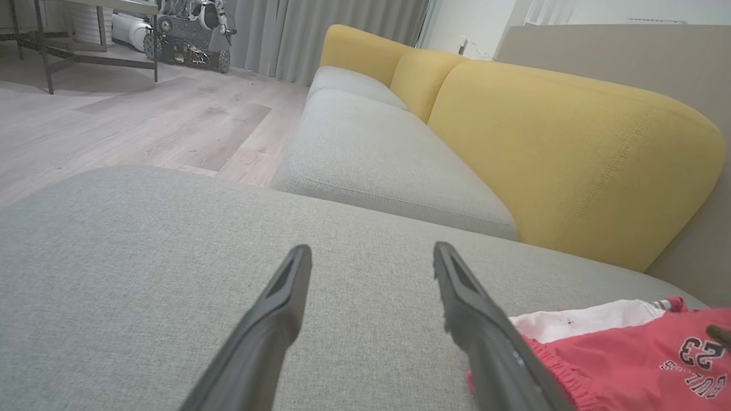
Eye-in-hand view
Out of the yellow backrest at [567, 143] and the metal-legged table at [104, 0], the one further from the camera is the metal-legged table.
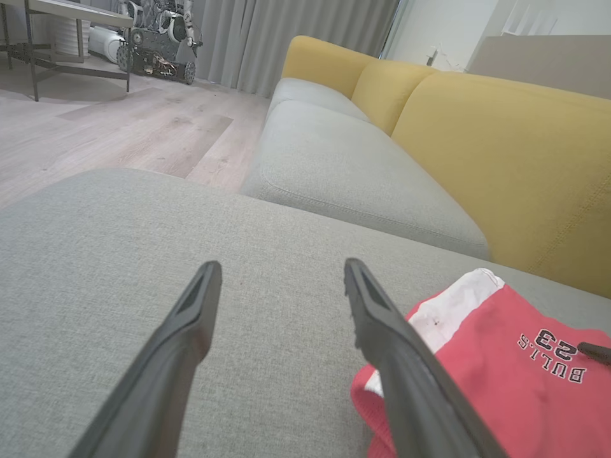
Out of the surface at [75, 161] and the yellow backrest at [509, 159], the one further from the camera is the surface at [75, 161].
